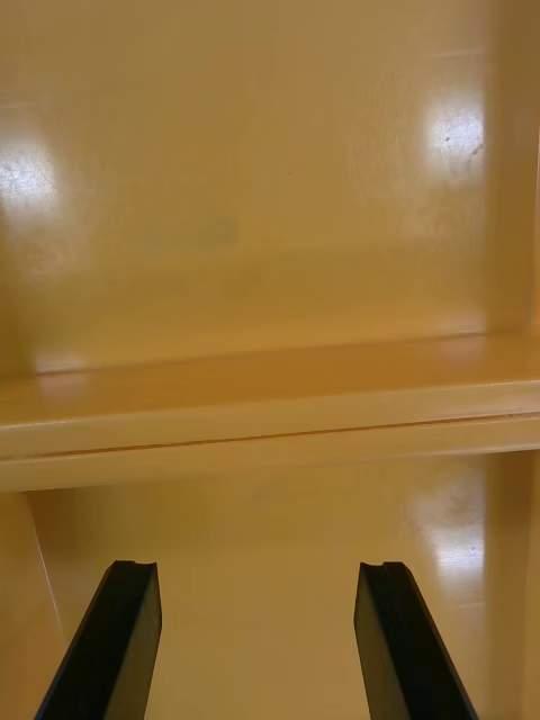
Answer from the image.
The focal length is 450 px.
Input: i need the depth for pixel (383, 532)
Tell me briefly.
Output: 26.9 centimetres or so.
Input: Tell me the distance between the camera and pixel (179, 107). Answer in a sentence.
Output: It's roughly 20.8 centimetres from the lens.
Input: What distance is there between pixel (170, 444) and pixel (104, 275)? Tell me briefly.
Output: Roughly 10.1 centimetres in a straight line.
Input: How far off is pixel (170, 444) from whoever took this picture? Tell me briefly.
Output: Around 18.6 centimetres.
Input: Which one is more in the foreground, pixel (195, 164) or pixel (485, 411)? Answer in a sentence.
Output: Pretty sure it's pixel (485, 411).
Input: what's the real distance pixel (195, 164) to pixel (383, 532)
Tell me briefly.
Output: ~23.3 centimetres
Input: Is the separation between pixel (196, 191) and the camera under 9.3 centimetres? (Y/N)
Output: N
